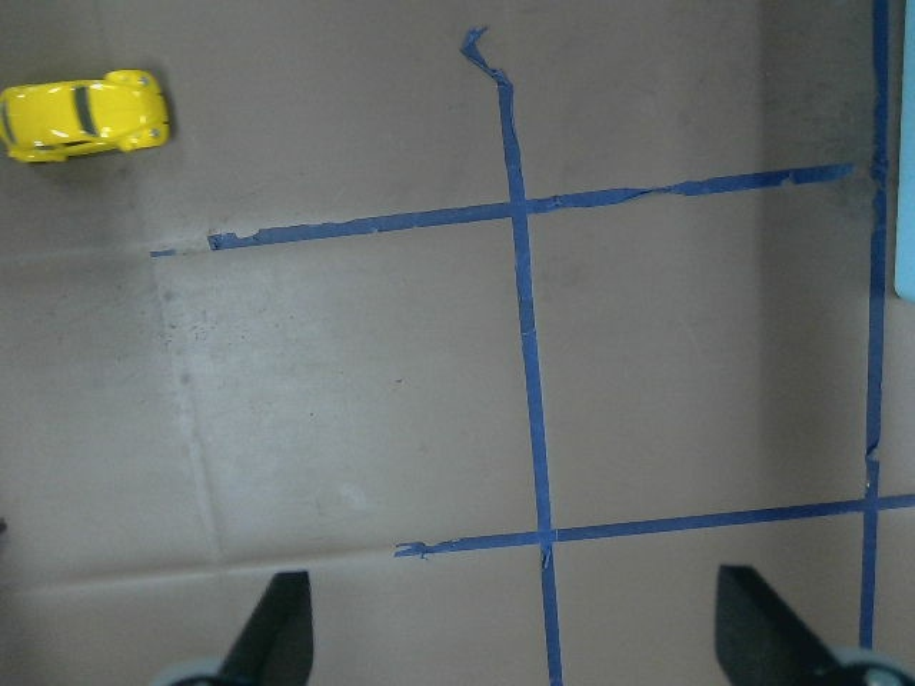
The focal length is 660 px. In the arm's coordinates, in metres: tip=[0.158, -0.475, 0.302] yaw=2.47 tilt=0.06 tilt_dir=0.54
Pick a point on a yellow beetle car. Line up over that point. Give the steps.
Yellow beetle car: at (52, 122)
Going straight down, the gripper lands at: (488, 362)
Offset right in the image ~ -0.265 m
Offset up in the image ~ 0.158 m
Image right, in the arm's axes = (cos(yaw), sin(yaw)) = (cos(2.47), sin(2.47)) = (-0.783, 0.622)
Image up, in the arm's axes = (-sin(yaw), cos(yaw)) = (-0.622, -0.783)
Move = offset right * image right + offset up * image up = -0.265 * (-0.783, 0.622) + 0.158 * (-0.622, -0.783) = (0.109, -0.289) m
Goal = tip + move = (0.158, -0.475) + (0.109, -0.289) = (0.267, -0.764) m
Distance to move = sqrt(0.109**2 + (-0.289)**2) = 0.309 m
Lined up before moving (within 0.02 m)? 0.309 >= 0.02, so no
